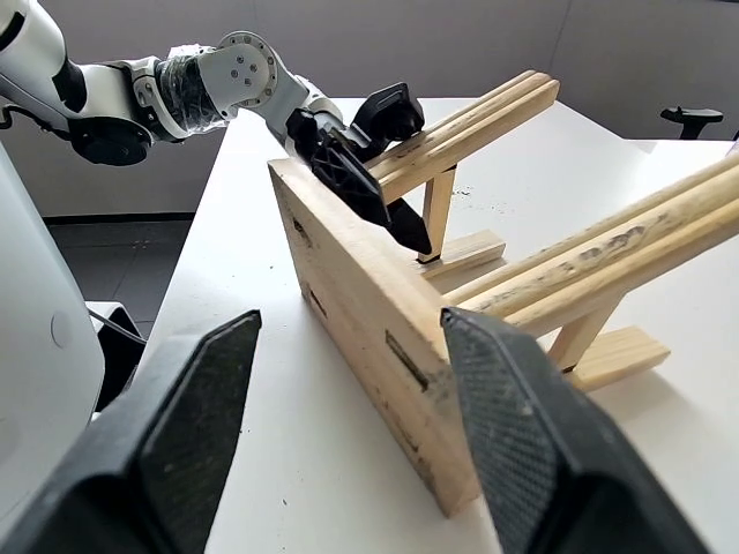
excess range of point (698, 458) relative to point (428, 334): 10.6 centimetres
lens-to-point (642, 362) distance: 27.8 centimetres
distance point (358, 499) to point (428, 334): 14.8 centimetres
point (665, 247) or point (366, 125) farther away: Point (366, 125)
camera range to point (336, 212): 20.6 centimetres
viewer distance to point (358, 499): 22.3 centimetres
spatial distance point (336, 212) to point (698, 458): 29.9 centimetres
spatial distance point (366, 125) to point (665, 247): 22.2 centimetres
